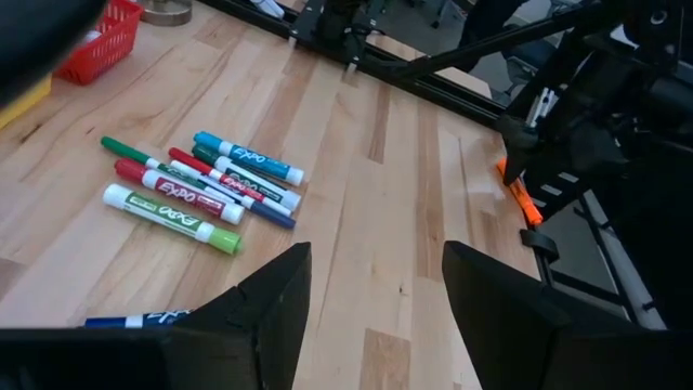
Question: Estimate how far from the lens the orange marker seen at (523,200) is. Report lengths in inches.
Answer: About 20.8 inches.

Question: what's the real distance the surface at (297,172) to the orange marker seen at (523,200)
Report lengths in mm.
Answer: About 353 millimeters.

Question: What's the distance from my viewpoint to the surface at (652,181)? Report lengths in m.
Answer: About 2.074 meters.

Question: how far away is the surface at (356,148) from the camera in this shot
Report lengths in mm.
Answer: About 475 millimeters.

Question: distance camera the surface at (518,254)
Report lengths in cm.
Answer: About 46.3 centimeters.

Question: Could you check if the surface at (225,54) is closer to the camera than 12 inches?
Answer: No.

